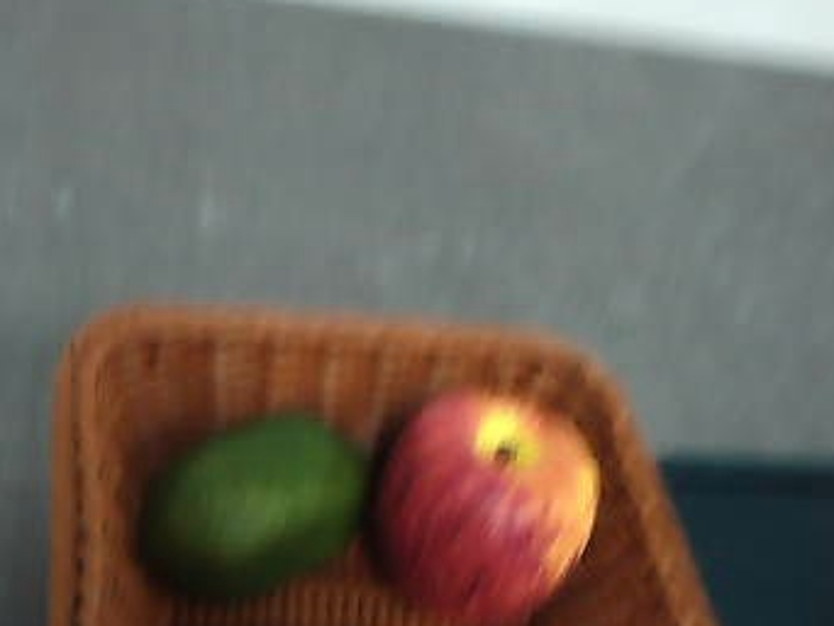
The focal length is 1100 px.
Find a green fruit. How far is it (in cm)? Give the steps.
Position in the image: (252, 510)
Edges: (145, 558), (363, 455)
Apparent size = √((363 − 145)² + (558 − 455)²) = 241 px
Real size ≈ 7.7 cm
Distance = focal length × real size ÷ apparent size = 1100 × 7.7 ÷ 241 = 35.1 cm
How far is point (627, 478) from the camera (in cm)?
37.4
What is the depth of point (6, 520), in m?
0.387
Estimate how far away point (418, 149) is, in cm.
56.8
